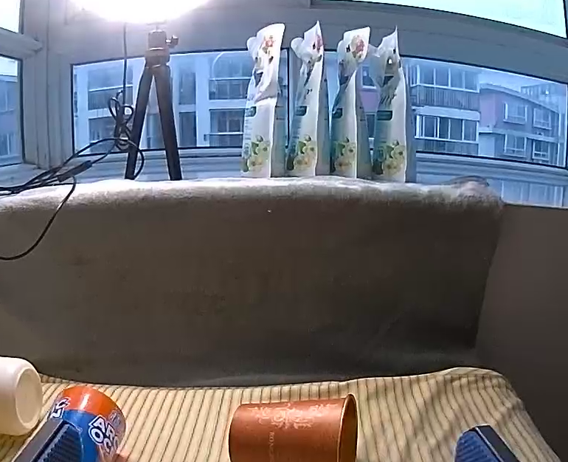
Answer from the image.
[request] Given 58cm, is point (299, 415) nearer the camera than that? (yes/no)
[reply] yes
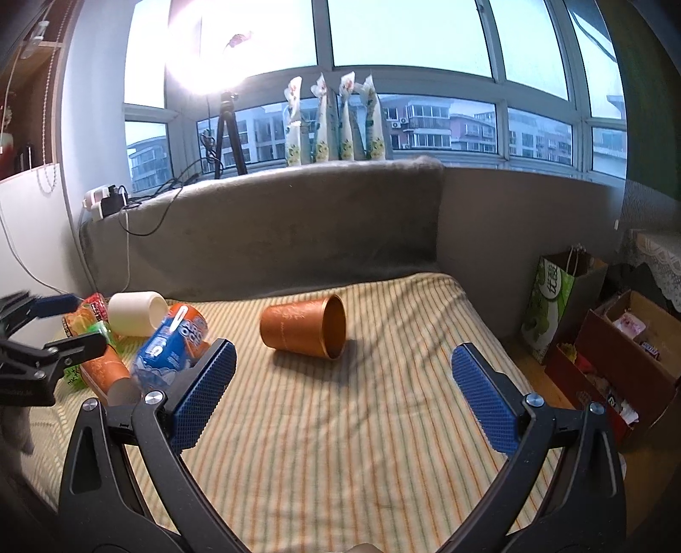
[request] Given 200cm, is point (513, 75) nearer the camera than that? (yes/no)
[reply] yes
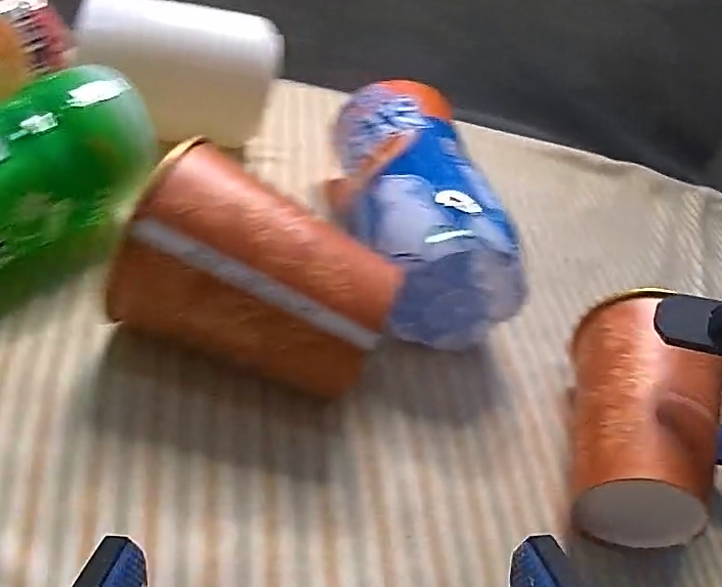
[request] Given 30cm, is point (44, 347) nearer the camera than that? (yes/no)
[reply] yes
